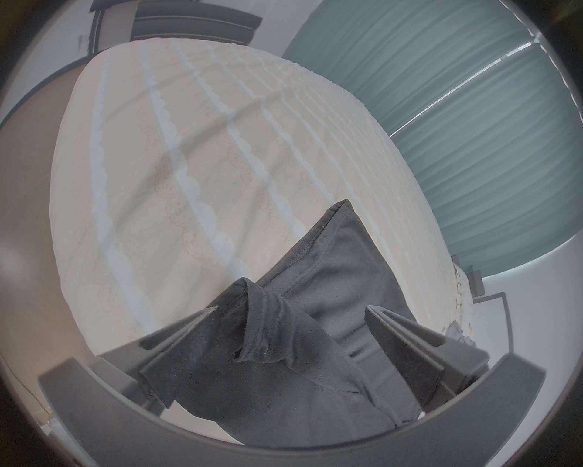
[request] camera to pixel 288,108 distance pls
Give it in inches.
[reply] 10.0 inches
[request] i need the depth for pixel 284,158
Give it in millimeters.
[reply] 195 millimeters
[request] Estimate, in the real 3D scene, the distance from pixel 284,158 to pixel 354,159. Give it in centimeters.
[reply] 20.7 centimeters
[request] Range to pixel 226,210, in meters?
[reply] 0.133 meters
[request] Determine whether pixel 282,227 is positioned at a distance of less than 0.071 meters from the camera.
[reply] no
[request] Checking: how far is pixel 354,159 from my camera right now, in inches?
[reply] 12.6 inches
